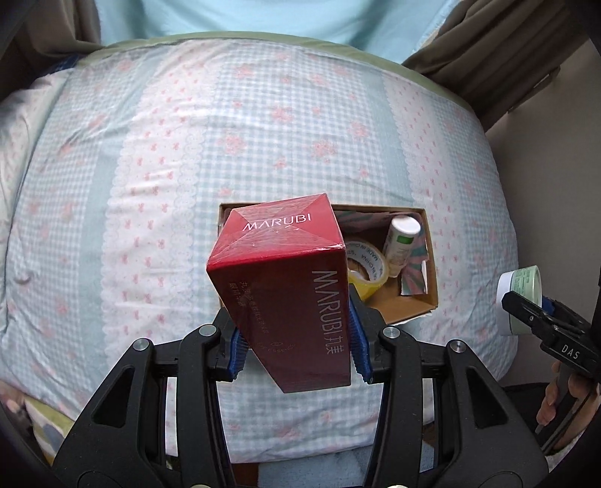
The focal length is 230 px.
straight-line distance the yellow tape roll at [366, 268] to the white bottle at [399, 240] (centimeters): 8
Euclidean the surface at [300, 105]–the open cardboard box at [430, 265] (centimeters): 40
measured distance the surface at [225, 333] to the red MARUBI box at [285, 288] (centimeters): 3
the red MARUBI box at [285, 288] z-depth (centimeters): 7
